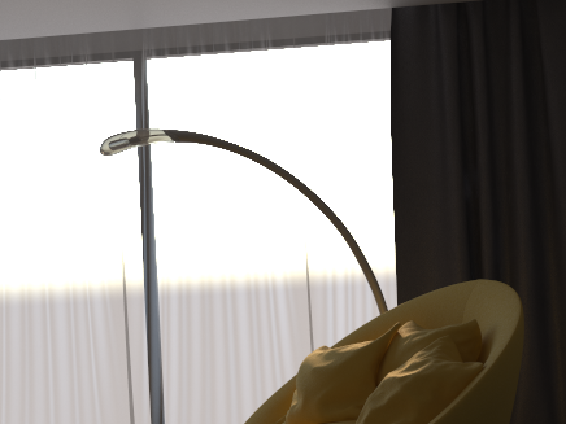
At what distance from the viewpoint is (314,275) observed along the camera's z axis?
667 centimetres

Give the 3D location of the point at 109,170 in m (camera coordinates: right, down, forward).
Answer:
(-1.01, -0.24, 6.96)

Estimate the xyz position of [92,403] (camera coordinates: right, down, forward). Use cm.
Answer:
(-111, 114, 692)

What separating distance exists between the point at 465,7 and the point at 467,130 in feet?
2.24

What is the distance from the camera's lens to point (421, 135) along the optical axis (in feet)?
20.5

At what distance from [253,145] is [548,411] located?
7.54 feet

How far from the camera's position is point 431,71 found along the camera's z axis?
628 cm

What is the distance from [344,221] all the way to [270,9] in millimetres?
1329

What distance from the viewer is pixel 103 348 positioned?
6902 millimetres

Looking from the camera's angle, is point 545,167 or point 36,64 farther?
point 36,64

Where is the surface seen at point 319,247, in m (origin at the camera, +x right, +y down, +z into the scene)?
(0.22, 0.21, 6.70)

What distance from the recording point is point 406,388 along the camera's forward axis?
13.4ft

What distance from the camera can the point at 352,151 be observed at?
6662 millimetres

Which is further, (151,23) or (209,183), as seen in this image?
(209,183)

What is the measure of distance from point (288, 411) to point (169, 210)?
90.6 inches

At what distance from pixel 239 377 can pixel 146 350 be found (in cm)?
58

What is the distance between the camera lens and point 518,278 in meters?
6.09

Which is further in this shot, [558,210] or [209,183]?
[209,183]

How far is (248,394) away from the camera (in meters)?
6.72

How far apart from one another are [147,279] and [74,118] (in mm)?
1080

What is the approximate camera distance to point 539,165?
618cm
